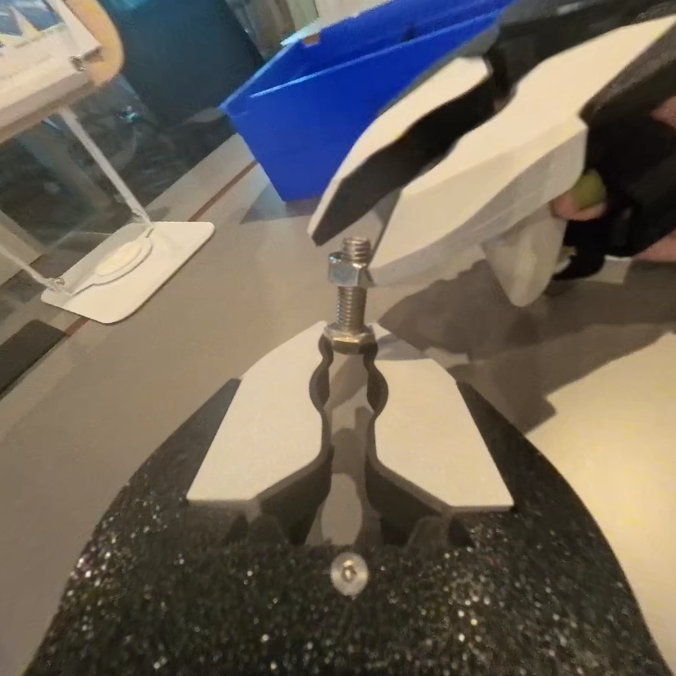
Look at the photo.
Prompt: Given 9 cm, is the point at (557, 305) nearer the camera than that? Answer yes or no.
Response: No

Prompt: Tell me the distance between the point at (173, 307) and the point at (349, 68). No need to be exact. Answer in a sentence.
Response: That's roughly 25 cm.

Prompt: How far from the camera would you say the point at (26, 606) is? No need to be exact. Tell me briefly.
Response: Depth: 17 cm.

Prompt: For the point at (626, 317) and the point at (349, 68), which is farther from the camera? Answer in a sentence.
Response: I think the point at (349, 68).

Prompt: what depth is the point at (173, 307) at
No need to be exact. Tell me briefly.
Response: 32 cm, roughly.

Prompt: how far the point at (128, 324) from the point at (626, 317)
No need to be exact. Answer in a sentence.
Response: The distance is about 39 cm.

